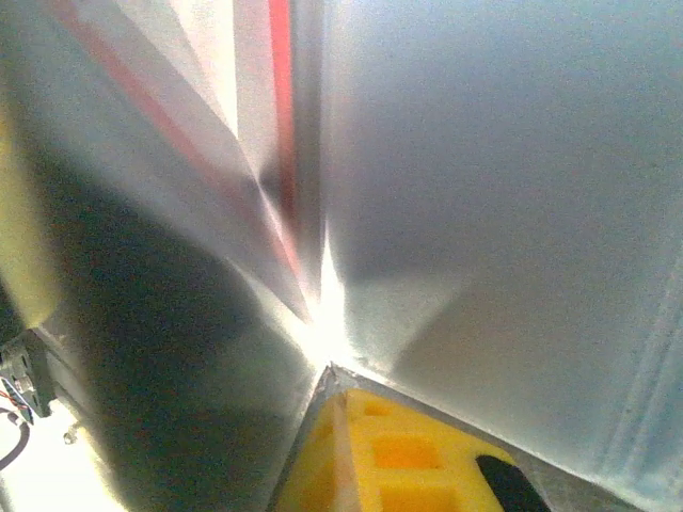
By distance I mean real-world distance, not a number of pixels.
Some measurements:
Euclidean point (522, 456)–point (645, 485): 2.0 centimeters
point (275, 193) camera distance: 9.7 centimeters
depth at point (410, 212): 8.4 centimeters
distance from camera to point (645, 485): 7.2 centimeters
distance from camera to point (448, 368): 8.9 centimeters
